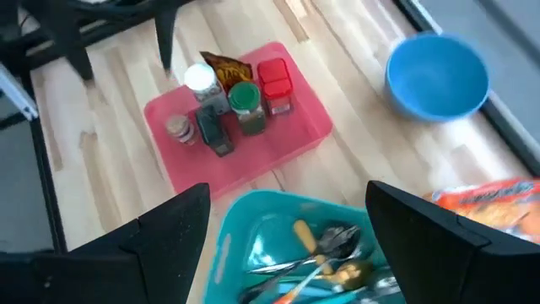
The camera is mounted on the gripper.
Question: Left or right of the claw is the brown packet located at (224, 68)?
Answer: Pretty sure it's left.

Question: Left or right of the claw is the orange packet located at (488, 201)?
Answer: Pretty sure it's right.

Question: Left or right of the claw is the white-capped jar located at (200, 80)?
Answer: Pretty sure it's left.

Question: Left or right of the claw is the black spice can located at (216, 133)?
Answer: Pretty sure it's left.

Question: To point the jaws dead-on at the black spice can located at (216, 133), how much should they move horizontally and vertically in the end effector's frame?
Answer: It's 9 cm to the left and 6 cm down in the gripper's frame.

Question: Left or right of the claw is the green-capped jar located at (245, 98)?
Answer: Pretty sure it's left.

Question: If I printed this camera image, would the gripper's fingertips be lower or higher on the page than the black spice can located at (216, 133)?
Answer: The gripper's fingertips are lower in the camera image.

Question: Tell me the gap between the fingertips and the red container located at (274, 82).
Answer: I estimate 33 cm.

